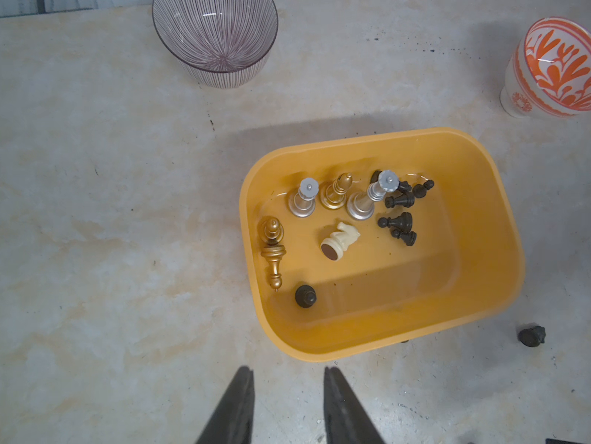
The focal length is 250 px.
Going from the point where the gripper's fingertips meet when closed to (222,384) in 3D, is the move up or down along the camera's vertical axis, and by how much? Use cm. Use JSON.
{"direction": "down", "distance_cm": 8.7}

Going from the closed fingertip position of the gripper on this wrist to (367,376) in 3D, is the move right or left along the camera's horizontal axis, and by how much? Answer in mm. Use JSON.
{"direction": "right", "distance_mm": 76}

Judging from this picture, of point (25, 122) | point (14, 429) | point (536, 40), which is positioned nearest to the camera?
point (14, 429)

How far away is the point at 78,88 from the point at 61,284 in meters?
0.190

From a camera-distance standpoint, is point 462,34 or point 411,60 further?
point 462,34

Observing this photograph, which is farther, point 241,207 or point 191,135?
point 191,135

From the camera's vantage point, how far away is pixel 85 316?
21.0 cm

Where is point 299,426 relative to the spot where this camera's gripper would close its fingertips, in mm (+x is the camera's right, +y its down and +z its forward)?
(9, 124, 131)

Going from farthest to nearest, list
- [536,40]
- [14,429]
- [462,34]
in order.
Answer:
[462,34] > [536,40] > [14,429]

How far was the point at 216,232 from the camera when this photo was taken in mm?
248

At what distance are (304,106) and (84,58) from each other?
9.68 inches

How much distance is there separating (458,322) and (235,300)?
194 millimetres

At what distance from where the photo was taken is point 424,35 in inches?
13.99

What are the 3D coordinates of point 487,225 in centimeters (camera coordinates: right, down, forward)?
(18.7, 0.3, 25.5)

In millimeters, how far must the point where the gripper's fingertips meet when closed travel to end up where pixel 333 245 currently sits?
160

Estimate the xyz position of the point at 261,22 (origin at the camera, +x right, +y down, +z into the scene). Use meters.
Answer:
(-0.036, -0.192, 0.262)

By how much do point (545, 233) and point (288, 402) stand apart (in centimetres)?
35.7

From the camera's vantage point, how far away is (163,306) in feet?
0.736

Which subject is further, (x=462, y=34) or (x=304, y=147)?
(x=462, y=34)

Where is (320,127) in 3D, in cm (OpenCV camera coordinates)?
(2.8, -10.2, 29.6)

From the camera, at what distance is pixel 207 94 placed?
27.8cm

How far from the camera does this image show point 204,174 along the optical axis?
0.259 meters

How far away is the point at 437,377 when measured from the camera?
0.260 metres

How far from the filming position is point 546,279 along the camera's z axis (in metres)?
0.309

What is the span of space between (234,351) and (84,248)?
170 mm

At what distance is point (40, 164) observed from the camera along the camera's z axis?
0.229 m

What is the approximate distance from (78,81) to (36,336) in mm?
240
